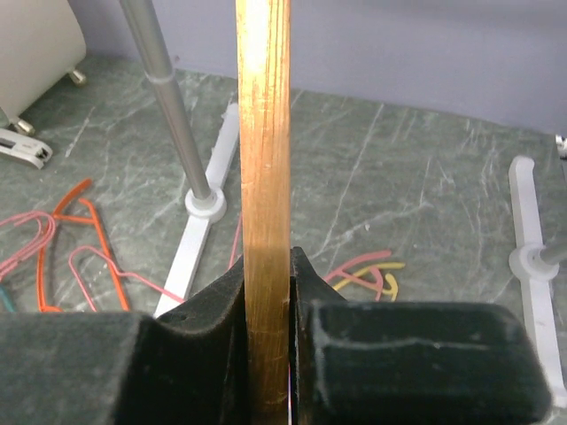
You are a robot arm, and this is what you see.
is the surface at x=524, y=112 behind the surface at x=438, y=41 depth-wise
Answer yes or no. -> Yes
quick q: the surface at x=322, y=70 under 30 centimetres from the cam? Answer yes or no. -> No
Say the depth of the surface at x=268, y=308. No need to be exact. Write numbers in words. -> Eight centimetres
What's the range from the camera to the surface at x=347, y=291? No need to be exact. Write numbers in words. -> Forty-nine centimetres
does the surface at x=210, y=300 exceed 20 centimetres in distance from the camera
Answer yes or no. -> No
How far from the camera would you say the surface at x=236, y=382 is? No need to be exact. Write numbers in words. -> Eight centimetres
